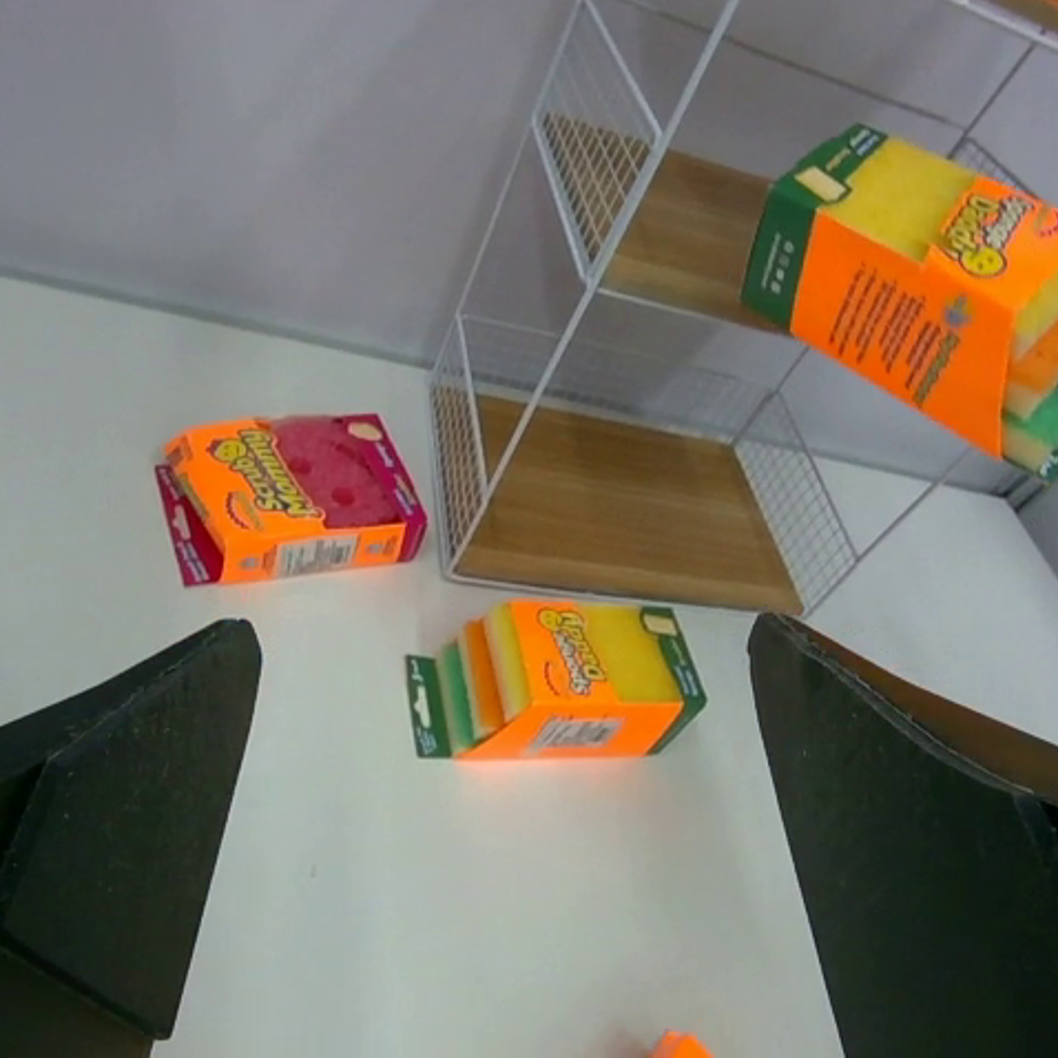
How long is the orange pack near [299, 494] from one end to the other?
(A) 33.6 cm
(B) 15.5 cm
(C) 72.8 cm
B
Give an estimate of the distance between the orange pack near [299, 494] and the shelf board near [605, 505].
(A) 100.7 cm
(B) 25.1 cm
(C) 50.3 cm
B
How far does the camera sit from the shelf board near [605, 505]?
(A) 67.9 cm
(B) 32.2 cm
(C) 143.3 cm
A
